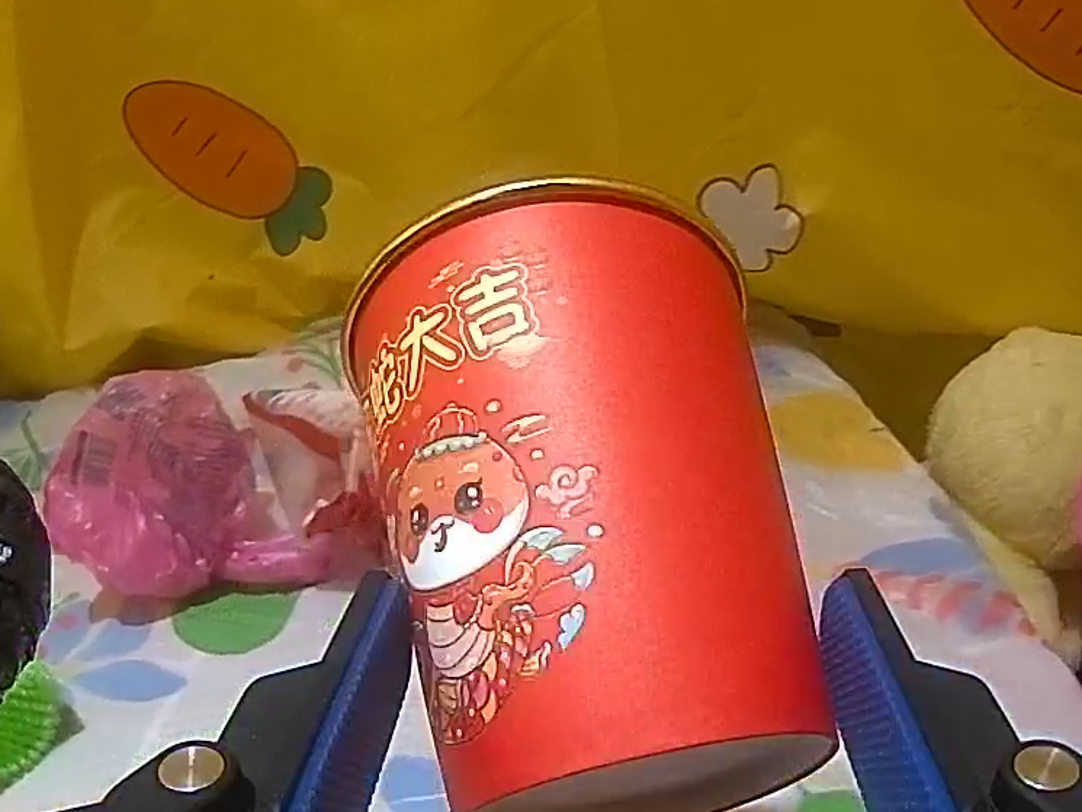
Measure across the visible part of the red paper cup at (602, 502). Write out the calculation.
Real size ≈ 5.1 cm
Opposite edges: (392, 546), (777, 466)
Apparent size = √((777 − 392)² + (546 − 466)²) = 393 px
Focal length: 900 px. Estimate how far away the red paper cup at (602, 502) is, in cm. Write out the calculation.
Distance = focal length × real size / apparent size = 900 × 5.1 / 393 = 11.7 cm
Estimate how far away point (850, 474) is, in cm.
41.8
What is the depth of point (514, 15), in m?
0.429
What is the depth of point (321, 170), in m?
0.552
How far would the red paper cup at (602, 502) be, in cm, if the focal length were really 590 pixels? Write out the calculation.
Distance = focal length × real size / apparent size = 590 × 5.1 / 393 = 7.7 cm
